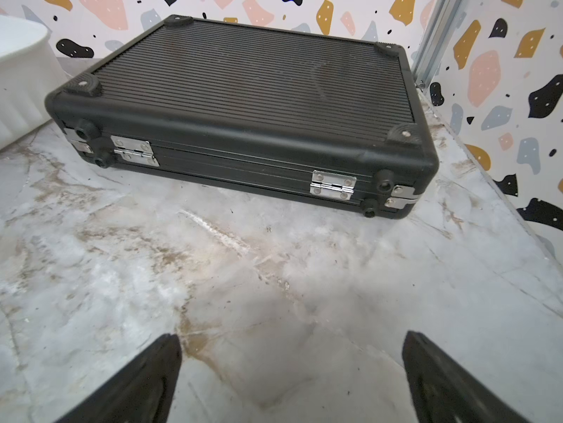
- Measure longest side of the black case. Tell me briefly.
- Physically, the black case is about 278 mm in length.
